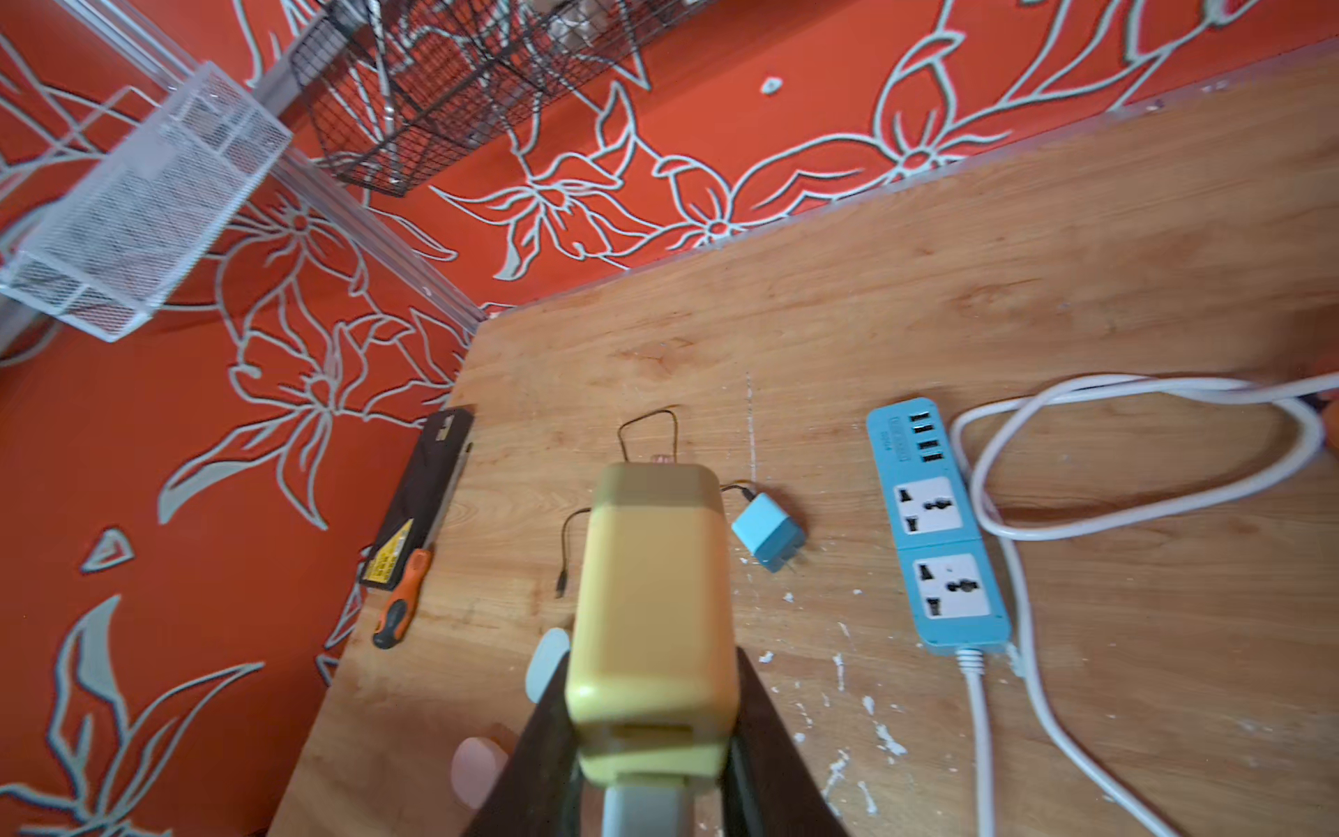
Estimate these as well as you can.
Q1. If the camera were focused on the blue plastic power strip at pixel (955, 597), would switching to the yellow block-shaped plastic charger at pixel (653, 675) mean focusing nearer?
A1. yes

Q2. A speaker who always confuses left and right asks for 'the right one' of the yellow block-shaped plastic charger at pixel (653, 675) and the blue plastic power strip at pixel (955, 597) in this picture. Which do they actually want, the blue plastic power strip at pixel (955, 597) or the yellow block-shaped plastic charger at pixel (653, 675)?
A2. the yellow block-shaped plastic charger

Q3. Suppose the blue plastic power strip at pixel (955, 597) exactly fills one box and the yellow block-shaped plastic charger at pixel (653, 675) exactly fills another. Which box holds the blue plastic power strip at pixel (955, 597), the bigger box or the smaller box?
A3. the bigger box

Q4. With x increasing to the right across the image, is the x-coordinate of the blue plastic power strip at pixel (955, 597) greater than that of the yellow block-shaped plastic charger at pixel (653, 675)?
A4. yes

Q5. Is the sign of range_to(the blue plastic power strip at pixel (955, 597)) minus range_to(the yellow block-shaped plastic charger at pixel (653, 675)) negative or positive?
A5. positive

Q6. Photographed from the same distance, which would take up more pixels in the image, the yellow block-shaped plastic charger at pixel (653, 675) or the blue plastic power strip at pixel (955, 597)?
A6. the blue plastic power strip

